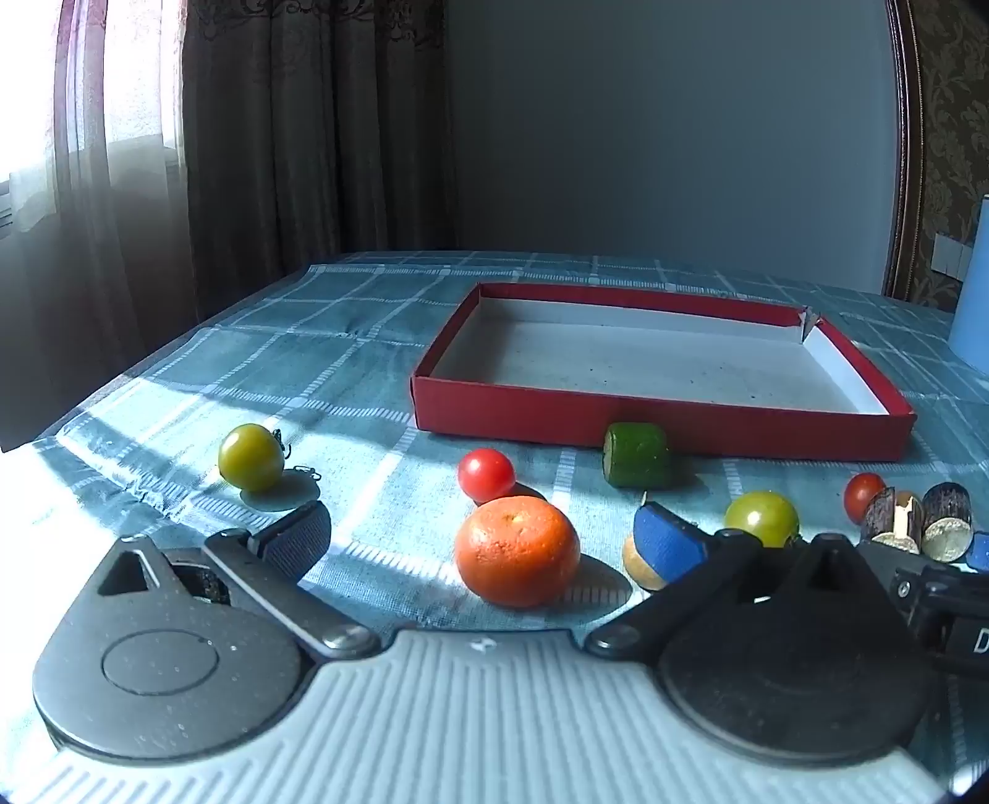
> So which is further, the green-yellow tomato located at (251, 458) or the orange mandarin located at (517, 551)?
the green-yellow tomato
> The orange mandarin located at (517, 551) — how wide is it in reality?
45 mm
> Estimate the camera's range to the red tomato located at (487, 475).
207 mm
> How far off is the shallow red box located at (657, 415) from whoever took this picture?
222 mm
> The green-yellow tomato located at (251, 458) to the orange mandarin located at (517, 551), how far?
141 mm
